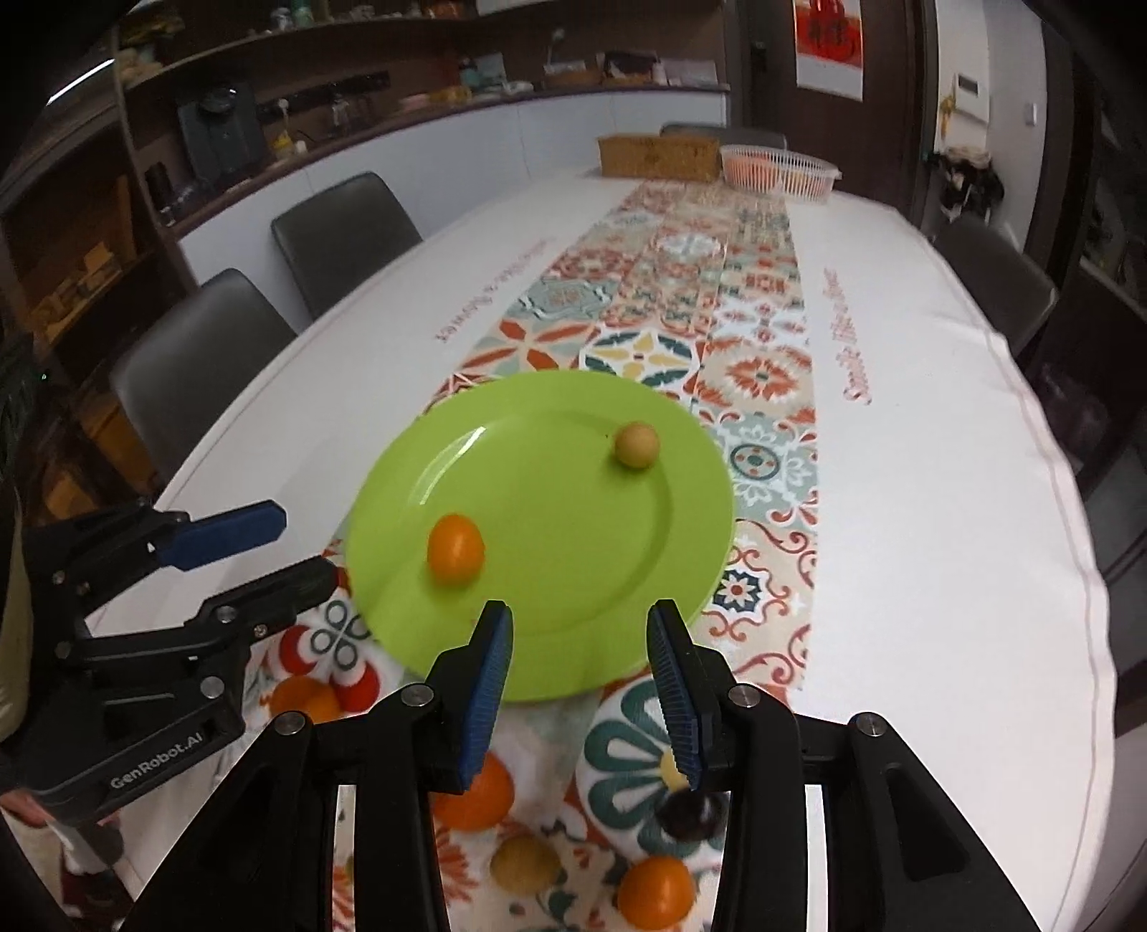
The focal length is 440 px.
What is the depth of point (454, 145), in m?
1.143
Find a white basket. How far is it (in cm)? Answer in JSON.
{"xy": [762, 169], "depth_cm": 64.9}
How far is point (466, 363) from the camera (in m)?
0.365
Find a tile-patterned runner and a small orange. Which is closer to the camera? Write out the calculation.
Tile-patterned runner: at (679, 296), depth ≈ 40.1 cm
Small orange: at (456, 551), depth ≈ 21.4 cm
Comparison: 21.4 < 40.1
Closer to the camera: small orange
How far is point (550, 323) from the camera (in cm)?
38.9
